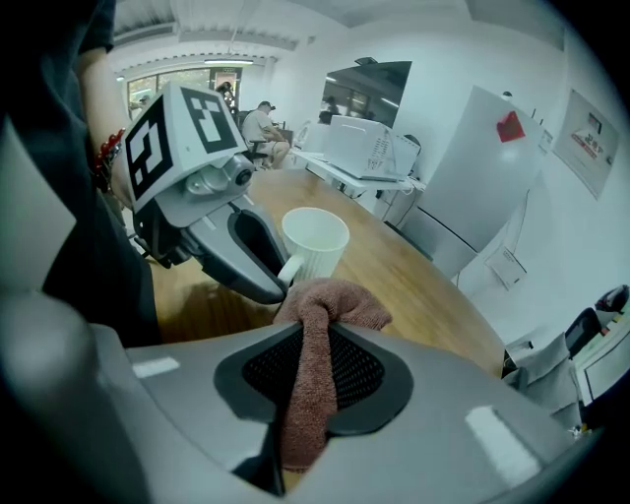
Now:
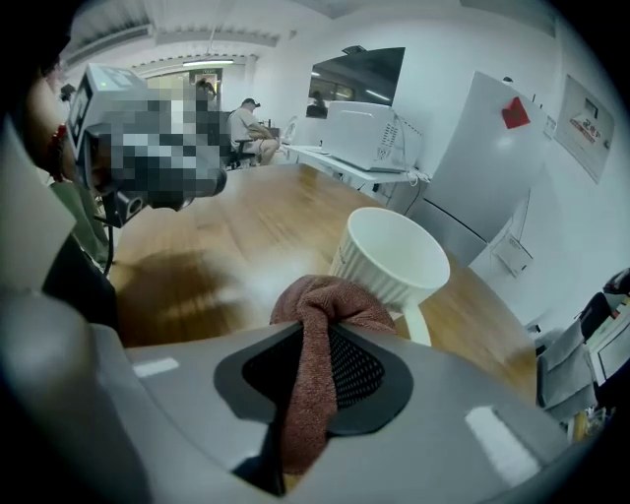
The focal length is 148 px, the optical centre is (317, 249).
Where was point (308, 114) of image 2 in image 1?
[320, 120]
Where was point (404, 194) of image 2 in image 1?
[403, 201]
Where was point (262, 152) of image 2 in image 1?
[274, 153]
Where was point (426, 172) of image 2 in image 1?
[423, 181]
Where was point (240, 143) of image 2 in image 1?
[254, 143]
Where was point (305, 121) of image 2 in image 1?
[317, 126]
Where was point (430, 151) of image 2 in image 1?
[431, 162]
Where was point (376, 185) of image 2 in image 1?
[379, 192]
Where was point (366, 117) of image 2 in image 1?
[360, 132]
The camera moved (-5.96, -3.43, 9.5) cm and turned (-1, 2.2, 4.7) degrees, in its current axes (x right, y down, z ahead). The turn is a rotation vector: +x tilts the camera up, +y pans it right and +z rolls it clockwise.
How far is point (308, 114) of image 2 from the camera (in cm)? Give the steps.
Match in image 1: (320, 120)
Lens distortion: too large to triangulate
Estimated depth ~ 159.4 cm
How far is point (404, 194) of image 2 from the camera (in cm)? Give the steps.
Match in image 1: (403, 201)
Lens distortion: too large to triangulate
Estimated depth ~ 132.9 cm
